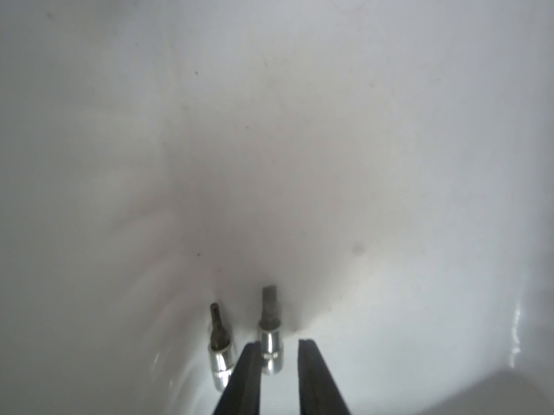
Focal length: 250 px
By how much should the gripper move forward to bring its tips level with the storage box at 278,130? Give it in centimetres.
2.8 centimetres forward.
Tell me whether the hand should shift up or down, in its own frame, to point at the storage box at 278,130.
Up.
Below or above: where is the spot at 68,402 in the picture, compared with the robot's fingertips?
Below.
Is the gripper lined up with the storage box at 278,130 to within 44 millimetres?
No
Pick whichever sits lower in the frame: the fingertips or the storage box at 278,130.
The fingertips.
